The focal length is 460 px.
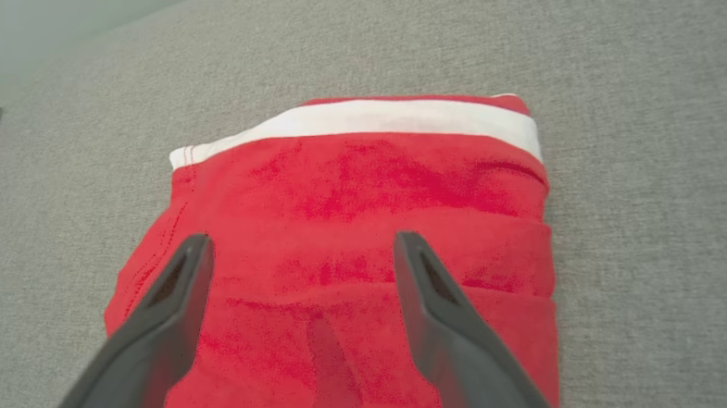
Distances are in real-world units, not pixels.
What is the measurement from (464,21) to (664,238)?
13.1cm

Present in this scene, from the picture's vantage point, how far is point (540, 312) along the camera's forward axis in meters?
0.153

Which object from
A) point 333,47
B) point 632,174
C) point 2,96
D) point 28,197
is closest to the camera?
point 632,174

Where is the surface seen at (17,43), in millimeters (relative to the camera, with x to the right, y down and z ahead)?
(-591, -279, 696)

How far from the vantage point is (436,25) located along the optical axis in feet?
0.783

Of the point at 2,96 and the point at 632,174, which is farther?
the point at 2,96

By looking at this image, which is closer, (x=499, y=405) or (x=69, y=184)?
(x=499, y=405)

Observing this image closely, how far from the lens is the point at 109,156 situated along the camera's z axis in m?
0.280

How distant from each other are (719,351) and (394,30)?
18.8 centimetres

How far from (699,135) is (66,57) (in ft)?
1.506

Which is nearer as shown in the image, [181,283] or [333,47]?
[181,283]

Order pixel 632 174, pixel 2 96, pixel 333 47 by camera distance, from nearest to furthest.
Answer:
pixel 632 174, pixel 333 47, pixel 2 96

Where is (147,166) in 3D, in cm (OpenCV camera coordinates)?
(-13.0, -2.3, 26.1)

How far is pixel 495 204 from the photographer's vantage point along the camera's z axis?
16.5 cm

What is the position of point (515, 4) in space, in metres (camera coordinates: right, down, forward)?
(0.071, -0.094, 0.230)

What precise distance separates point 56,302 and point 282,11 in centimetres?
22.7

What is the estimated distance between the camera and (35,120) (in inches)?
13.51

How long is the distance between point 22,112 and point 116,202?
20.4 cm

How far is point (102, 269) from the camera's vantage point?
235 mm

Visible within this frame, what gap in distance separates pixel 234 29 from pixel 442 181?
20.8 centimetres

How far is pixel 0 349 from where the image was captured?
23.8cm

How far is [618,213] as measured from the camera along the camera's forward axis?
0.172 m

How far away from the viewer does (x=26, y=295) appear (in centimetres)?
24.9
